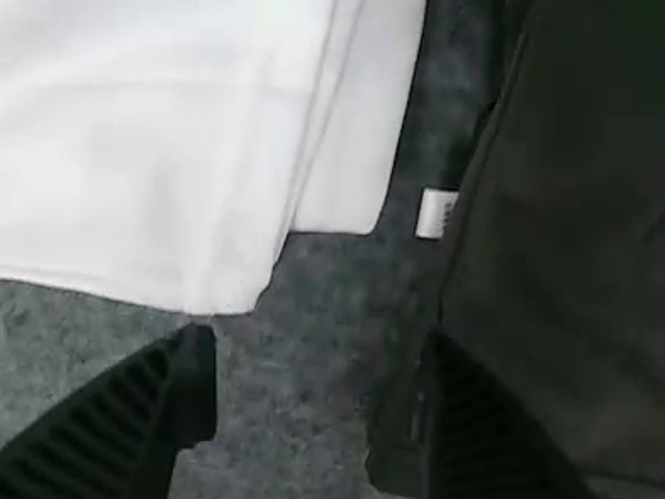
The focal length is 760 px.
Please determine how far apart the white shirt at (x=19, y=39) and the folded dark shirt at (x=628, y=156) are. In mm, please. 145 mm.
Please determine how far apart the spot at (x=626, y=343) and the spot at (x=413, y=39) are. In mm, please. 95 mm.
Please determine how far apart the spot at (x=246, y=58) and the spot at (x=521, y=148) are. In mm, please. 68 mm.
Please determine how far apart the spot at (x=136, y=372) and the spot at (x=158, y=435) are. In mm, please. 12 mm.
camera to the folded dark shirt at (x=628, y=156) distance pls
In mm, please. 178 mm.
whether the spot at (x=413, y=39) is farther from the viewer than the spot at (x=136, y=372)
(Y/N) Y.
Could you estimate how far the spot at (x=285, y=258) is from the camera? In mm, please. 211 mm.
